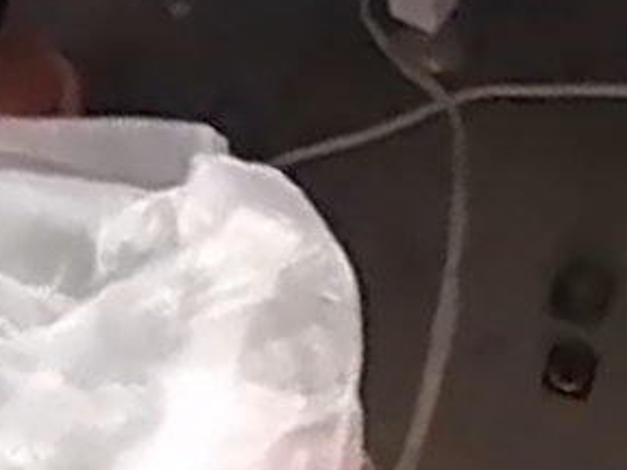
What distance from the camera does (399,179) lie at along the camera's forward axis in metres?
1.13

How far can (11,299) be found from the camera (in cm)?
63.6

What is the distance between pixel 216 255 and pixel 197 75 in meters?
0.65

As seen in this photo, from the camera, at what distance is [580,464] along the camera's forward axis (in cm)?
103.9

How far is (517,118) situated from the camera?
116.7 centimetres

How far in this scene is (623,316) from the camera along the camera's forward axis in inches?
43.15

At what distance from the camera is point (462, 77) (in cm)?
121.1

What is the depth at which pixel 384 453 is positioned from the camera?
3.564ft

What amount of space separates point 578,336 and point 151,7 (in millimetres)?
409

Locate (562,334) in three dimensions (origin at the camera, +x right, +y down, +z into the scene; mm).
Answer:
(169, 67, 1100)

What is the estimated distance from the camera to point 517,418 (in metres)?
1.07

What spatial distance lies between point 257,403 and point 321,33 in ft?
2.15

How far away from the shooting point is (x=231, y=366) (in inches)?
23.79

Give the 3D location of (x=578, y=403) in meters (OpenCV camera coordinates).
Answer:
(0.175, 0.112, 1.069)

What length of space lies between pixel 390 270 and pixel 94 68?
302 millimetres

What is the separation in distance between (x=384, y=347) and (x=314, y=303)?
494 millimetres

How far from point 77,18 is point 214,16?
0.10 metres

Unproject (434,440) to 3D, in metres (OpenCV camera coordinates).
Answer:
(0.079, 0.134, 1.061)
